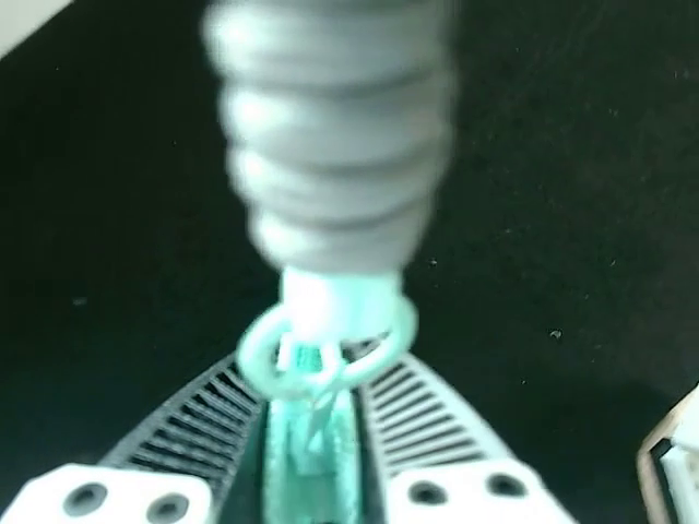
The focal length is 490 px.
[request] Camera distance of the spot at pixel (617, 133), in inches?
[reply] 12.6 in
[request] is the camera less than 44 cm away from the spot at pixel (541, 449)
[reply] yep
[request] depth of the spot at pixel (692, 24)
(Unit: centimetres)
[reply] 33.8 cm
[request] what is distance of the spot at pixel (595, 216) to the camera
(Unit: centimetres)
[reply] 31.1 cm
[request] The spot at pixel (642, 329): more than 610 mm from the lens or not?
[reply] nope
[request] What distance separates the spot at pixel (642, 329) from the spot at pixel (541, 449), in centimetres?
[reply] 9.3 cm
